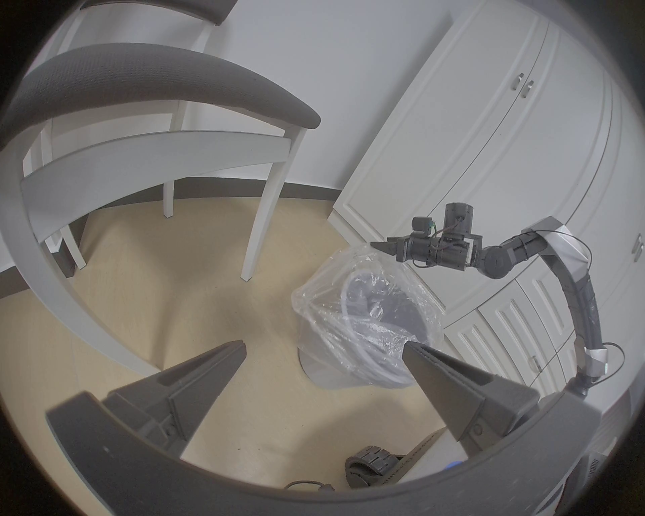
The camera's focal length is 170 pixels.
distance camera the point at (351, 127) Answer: 78.6 cm
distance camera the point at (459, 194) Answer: 50.5 cm
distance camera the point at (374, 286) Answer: 36.8 cm
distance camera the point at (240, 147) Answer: 15.6 cm
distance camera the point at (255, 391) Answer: 29.8 cm
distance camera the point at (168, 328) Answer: 28.7 cm
